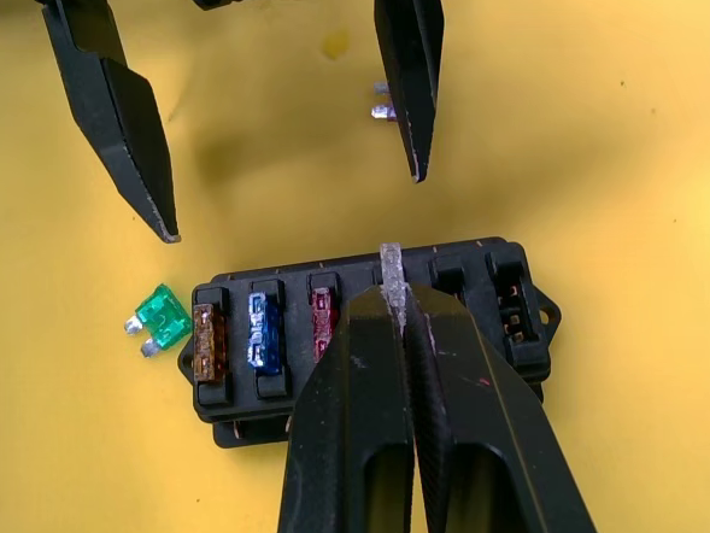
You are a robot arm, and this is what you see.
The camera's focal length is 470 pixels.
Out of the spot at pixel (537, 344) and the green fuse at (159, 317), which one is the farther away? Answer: green fuse at (159, 317)
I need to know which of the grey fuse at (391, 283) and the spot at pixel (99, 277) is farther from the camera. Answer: spot at pixel (99, 277)
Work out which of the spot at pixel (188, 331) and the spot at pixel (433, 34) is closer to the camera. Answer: spot at pixel (433, 34)
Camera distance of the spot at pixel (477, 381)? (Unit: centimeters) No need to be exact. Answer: 7
